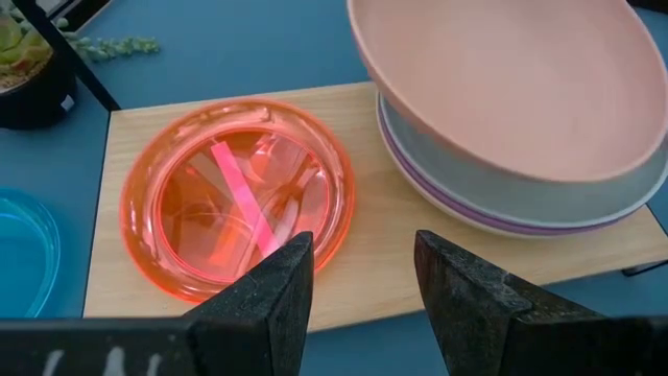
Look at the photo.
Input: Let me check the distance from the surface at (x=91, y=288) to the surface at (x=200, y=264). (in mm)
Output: 71
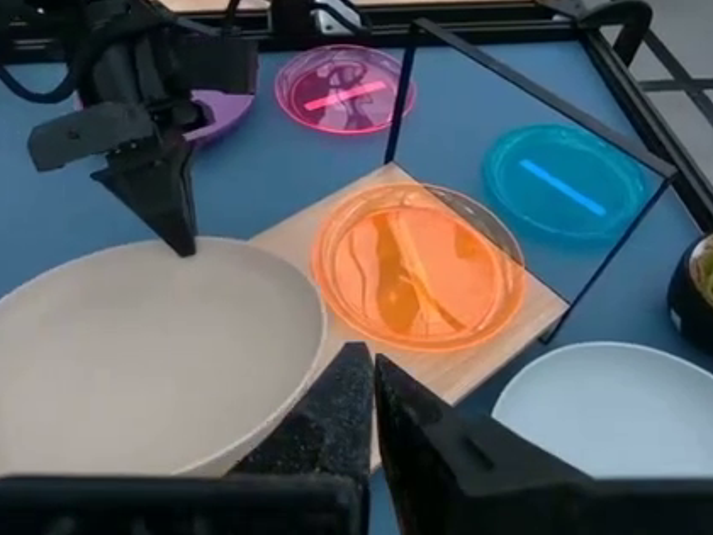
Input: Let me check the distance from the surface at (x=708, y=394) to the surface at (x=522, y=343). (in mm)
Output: 128
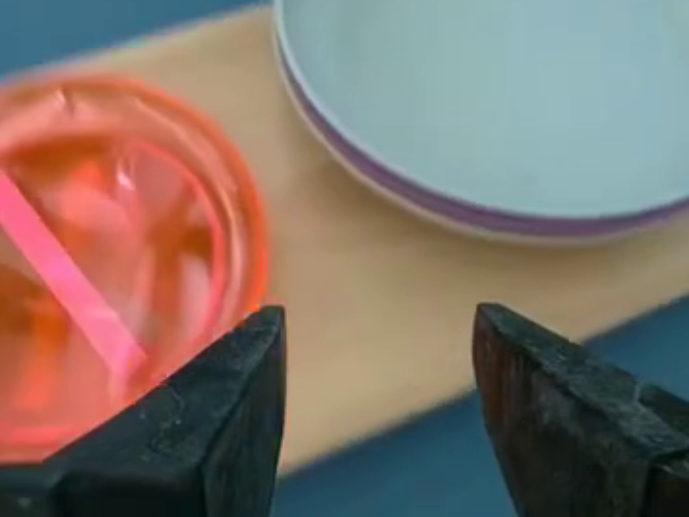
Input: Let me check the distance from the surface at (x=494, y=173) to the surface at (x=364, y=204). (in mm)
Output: 53
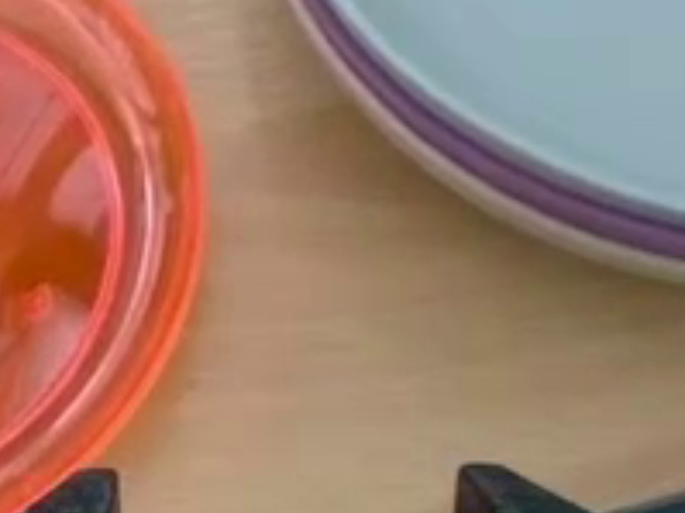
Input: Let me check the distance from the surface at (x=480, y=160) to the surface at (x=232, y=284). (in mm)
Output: 63
